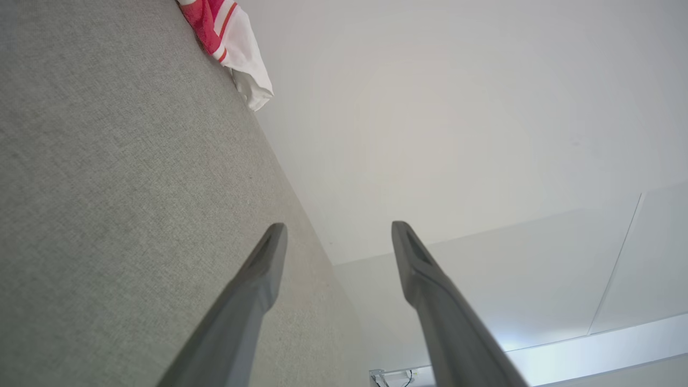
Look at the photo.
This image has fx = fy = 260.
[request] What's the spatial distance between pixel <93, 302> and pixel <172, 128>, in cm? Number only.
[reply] 13.3
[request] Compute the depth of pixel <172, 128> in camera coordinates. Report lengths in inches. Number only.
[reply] 8.2
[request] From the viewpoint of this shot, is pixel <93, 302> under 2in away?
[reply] no
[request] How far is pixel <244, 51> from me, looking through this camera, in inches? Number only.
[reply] 12.6
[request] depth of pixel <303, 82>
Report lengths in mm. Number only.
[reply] 545
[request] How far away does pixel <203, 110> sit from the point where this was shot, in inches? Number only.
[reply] 9.9
